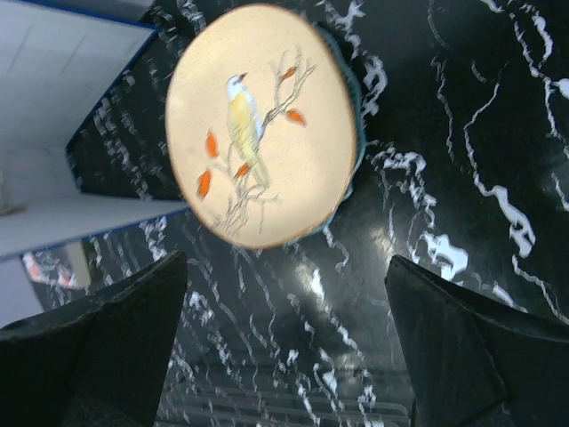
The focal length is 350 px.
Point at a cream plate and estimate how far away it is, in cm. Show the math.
Location: (261, 126)
Endpoints: (219, 18), (298, 236)
Span in pixels = √((298 − 219)² + (236 − 18)²) = 232 px
Actual span ≈ 19.2 cm
Depth = focal length × actual span ÷ span in pixels = 350 × 19.2 ÷ 232 = 29.0 cm
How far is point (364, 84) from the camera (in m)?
0.273
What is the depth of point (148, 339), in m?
0.109
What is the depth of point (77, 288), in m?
0.643
